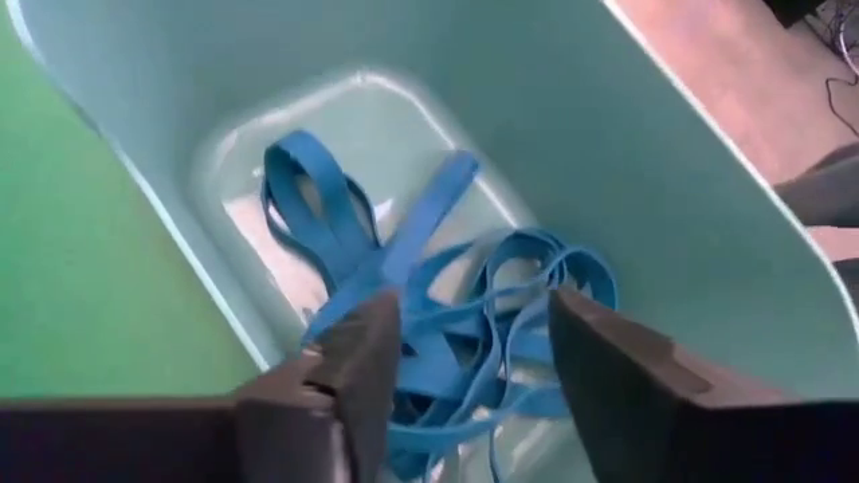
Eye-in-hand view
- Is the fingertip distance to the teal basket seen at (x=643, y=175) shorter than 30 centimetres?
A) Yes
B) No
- A) Yes
